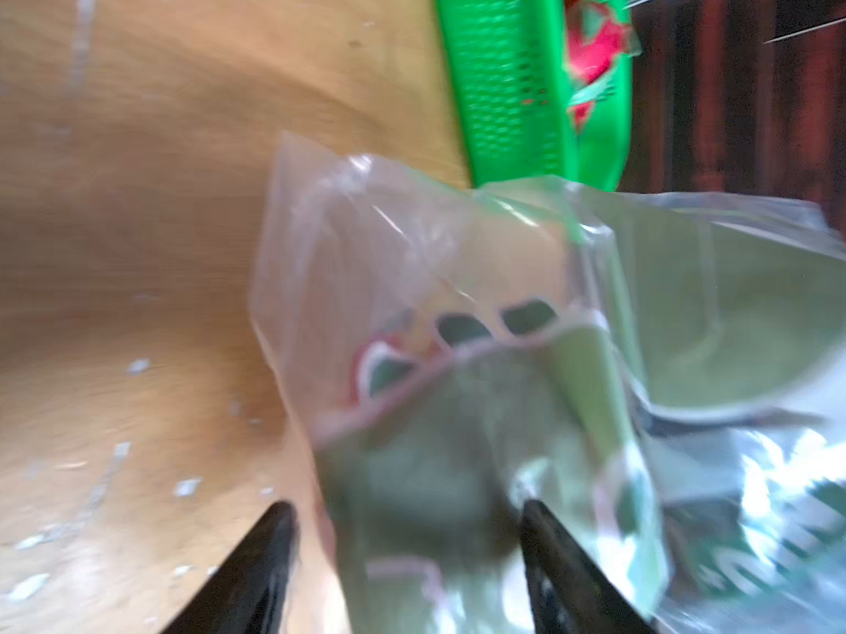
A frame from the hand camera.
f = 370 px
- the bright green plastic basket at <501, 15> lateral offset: 2.8 inches right
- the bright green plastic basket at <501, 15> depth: 10.1 inches
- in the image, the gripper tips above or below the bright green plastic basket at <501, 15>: below
